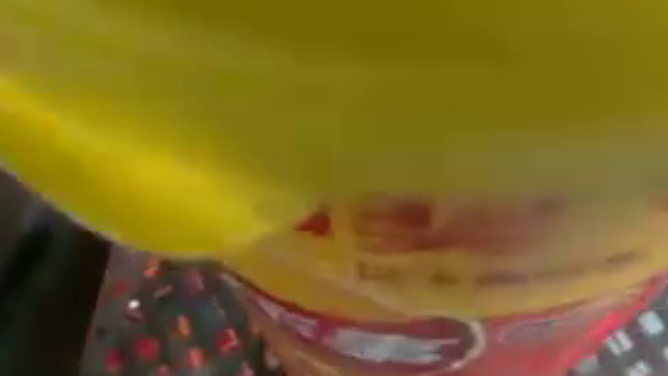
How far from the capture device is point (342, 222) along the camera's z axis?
0.04 m

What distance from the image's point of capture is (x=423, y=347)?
0.07 metres

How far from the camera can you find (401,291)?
0.05m

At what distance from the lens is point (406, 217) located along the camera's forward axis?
0.04 metres

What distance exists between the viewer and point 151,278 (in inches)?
10.12

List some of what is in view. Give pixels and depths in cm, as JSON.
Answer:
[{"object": "can", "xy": [445, 328], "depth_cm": 6.0}]

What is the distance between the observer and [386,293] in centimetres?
5.3
